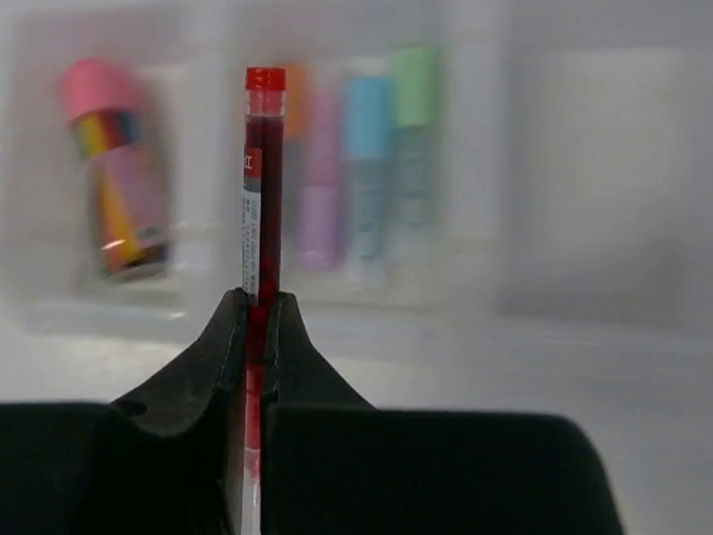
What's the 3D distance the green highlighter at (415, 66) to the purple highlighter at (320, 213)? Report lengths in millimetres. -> About 96 mm
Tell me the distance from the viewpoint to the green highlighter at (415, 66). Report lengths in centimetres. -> About 30.6 cm
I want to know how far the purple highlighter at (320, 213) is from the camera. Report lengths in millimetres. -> About 314 mm
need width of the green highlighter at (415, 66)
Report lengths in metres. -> About 0.021 m
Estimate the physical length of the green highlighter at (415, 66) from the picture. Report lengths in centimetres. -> About 10.0 cm
